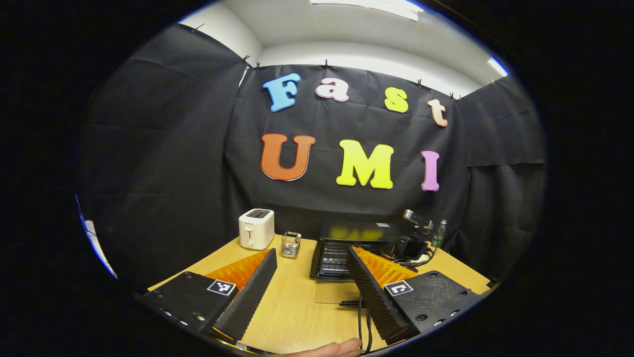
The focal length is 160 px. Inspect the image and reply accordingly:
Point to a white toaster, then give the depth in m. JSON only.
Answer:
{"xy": [256, 228], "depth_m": 0.551}

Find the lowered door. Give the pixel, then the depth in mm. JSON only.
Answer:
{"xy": [332, 260], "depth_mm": 485}

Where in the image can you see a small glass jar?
(290, 244)

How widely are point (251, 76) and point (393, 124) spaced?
1053 millimetres

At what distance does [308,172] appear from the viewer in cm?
83.1

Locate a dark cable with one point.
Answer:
[368,326]

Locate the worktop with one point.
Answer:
[297, 307]

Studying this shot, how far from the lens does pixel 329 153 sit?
837 mm

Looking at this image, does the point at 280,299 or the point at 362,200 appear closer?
the point at 280,299

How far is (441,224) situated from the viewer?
0.524m

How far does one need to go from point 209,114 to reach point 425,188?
1309 millimetres

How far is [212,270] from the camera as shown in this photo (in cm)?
34.4

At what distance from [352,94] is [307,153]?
1.829 ft

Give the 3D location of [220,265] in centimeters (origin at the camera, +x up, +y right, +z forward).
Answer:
(-31.8, -31.6, 39.1)

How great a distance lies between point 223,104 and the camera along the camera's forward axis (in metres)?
0.706

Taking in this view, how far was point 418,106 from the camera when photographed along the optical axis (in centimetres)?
79.4

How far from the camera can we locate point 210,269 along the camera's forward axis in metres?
0.347

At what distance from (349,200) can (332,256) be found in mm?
373

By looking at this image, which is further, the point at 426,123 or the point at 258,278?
the point at 426,123

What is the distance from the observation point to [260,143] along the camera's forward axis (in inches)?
33.59

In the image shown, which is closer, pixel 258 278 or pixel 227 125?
pixel 258 278

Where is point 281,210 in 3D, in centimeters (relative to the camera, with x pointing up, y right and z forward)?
(-17.9, -18.1, 81.9)
